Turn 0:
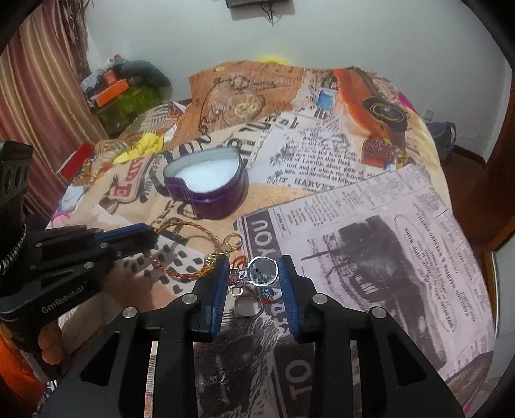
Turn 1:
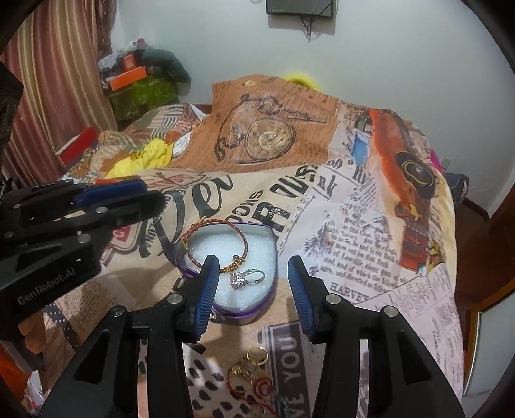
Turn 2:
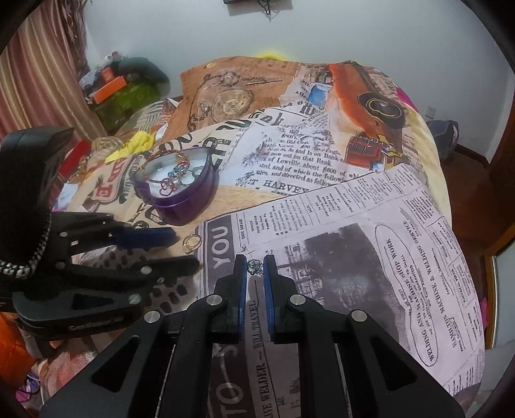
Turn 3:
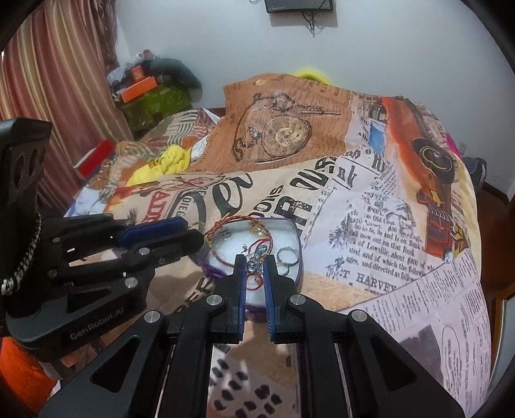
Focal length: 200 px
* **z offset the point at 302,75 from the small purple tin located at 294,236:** 85.3 centimeters
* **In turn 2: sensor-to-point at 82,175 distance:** 67.5 centimeters
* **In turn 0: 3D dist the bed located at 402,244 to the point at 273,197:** 14.6 centimeters
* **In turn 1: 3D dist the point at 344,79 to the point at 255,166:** 104.7 centimeters
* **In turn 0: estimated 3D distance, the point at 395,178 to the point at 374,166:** 3.2 centimeters
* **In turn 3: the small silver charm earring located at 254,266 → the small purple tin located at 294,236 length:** 4.9 centimeters
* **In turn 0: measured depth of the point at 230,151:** 24.9 centimeters
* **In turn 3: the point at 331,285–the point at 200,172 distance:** 43.5 centimeters
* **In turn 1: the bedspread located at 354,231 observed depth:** 22.4 centimeters
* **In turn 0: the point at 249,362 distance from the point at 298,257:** 9.4 centimeters
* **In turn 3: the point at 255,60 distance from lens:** 106.6 centimeters
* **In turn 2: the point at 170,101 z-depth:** 85.5 centimeters
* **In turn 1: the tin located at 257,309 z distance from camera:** 14.8 centimeters
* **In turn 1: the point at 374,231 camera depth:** 21.9 centimeters
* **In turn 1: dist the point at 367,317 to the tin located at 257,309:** 10.0 centimeters
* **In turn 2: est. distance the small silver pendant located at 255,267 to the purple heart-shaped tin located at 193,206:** 9.0 centimeters
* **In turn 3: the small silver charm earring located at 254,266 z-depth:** 17.3 centimeters
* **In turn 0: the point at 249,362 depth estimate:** 9.6 centimeters
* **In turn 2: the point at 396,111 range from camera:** 37.7 centimeters
